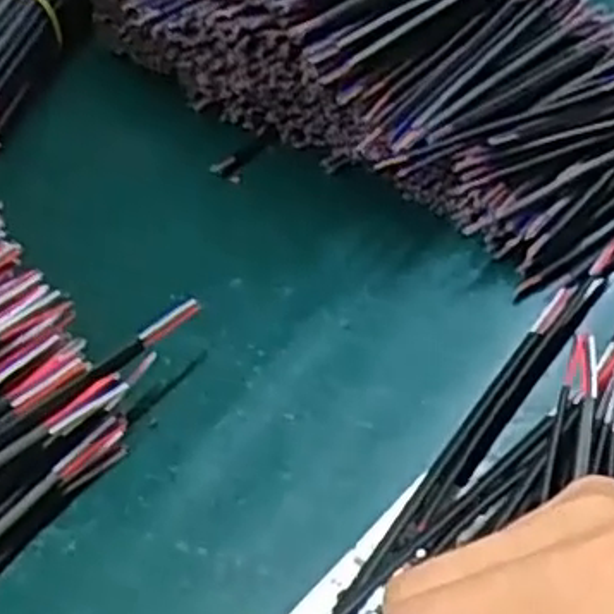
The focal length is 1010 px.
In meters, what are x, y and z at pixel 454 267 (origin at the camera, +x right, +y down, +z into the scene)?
(0.059, -0.016, 0.407)

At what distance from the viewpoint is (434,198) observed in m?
0.421

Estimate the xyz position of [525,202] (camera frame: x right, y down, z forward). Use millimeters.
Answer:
(86, -41, 402)

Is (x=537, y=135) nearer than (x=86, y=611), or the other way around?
(x=86, y=611)

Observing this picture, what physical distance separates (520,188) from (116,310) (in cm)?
16.5

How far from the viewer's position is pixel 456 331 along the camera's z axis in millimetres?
376

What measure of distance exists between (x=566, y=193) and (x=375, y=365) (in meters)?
0.116

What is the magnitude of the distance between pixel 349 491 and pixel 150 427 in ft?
0.228

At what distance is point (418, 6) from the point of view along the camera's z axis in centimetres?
42.4

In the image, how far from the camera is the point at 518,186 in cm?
40.7

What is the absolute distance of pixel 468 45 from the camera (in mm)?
434

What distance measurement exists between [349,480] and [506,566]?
0.109 metres

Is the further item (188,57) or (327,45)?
(188,57)

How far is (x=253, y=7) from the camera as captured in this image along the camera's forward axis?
1.315 feet

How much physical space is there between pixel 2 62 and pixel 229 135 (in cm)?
11.2

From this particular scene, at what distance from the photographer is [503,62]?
439 millimetres

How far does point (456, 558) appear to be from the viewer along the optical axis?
0.738 feet

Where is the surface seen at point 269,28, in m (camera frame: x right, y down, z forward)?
(-0.015, -0.108, 0.399)

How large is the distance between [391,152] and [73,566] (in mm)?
201

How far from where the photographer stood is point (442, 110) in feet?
1.365

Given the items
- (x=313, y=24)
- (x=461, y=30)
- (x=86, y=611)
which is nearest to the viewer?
(x=86, y=611)

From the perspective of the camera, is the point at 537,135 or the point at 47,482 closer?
the point at 47,482

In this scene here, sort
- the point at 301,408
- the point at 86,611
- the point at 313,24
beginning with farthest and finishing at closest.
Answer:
the point at 313,24 → the point at 301,408 → the point at 86,611
